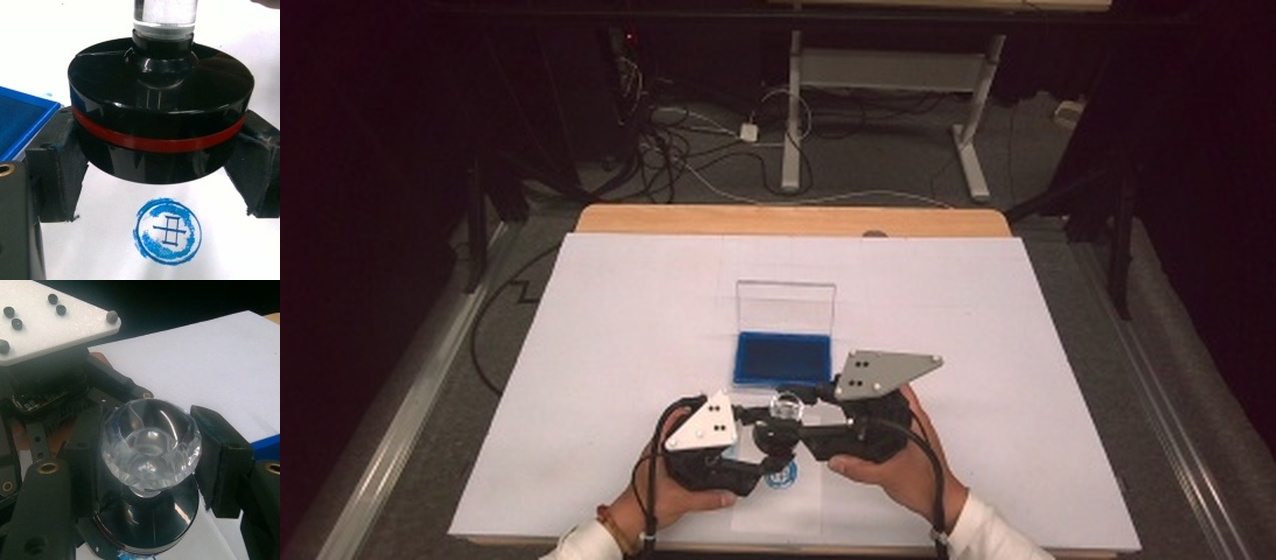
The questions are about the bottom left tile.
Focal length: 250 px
- What distance is pixel (230, 434) from the camera at?
- 8.4 cm
- Which is nearer to the camera, would you say: pixel (62, 367) or pixel (247, 358)?
- pixel (62, 367)
- How far off is pixel (74, 442) from whoever took this picture?
- 7.7 cm
- What's the as-the-crow-flies distance from pixel (23, 351) to pixel (230, 434)?
- 8.8 cm
- Find the distance between pixel (4, 490) and the camera.
- 12.6 cm
- In terms of distance from the camera, does pixel (197, 532) exceed pixel (23, 351)? Answer yes or no.
- yes
- Next, the distance between pixel (74, 442) and pixel (247, 358).
- 40.6 cm
